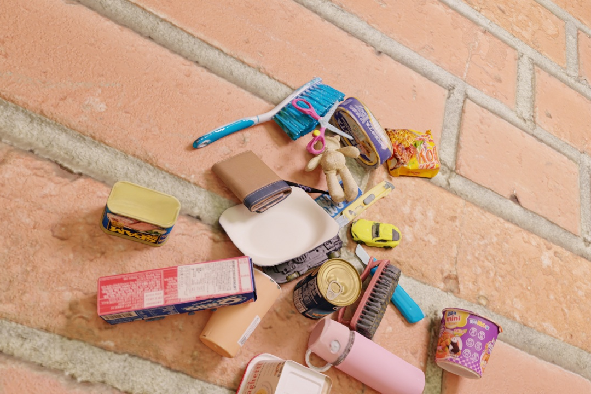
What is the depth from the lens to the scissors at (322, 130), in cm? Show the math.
Edge pixels: (296, 98), (319, 154)
Physical size parallel to the image plane ~ 11.2 cm
Size in pixels = sqrt((319 - 296)**2 + (154 - 98)**2) = 61 px
Focal length ~ 500 px
Depth = focal length * physical size / size in pixels = 500 * 11.2 / 61 = 91.8 cm
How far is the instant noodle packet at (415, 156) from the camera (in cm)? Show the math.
Edge pixels: (386, 162), (440, 162)
Physical size parallel to the image plane ~ 11.4 cm
Size in pixels = 440 - 386 = 54 px
Depth = focal length * physical size / size in pixels = 500 * 11.4 / 54 = 105.6 cm
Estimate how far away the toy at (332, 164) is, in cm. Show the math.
Edge pixels: (335, 135), (335, 202)
Physical size parallel to the image plane ~ 12.4 cm
Size in pixels = 202 - 135 = 67 px
Depth = focal length * physical size / size in pixels = 500 * 12.4 / 67 = 92.5 cm
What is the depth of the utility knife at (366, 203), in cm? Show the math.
Edge pixels: (337, 222), (391, 183)
Physical size parallel to the image plane ~ 13.0 cm
Size in pixels = sqrt((391 - 337)**2 + (222 - 183)**2) = 67 px
Depth = focal length * physical size / size in pixels = 500 * 13.0 / 67 = 97.0 cm
